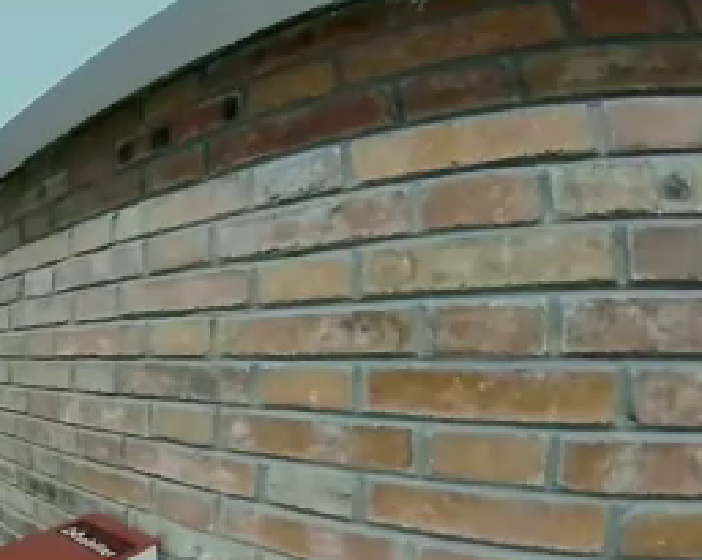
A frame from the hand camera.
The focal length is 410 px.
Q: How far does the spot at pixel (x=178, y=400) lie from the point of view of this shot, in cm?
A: Roughly 47.8 centimetres
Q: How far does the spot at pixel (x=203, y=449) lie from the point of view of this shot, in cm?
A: Roughly 45.8 centimetres
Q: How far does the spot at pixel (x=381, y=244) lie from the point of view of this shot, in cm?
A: Roughly 42.2 centimetres
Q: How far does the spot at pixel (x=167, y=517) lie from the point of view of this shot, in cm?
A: Roughly 46.3 centimetres
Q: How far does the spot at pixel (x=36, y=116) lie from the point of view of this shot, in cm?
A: Roughly 46.5 centimetres
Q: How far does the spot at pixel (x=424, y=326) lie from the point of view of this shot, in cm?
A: Roughly 39.9 centimetres
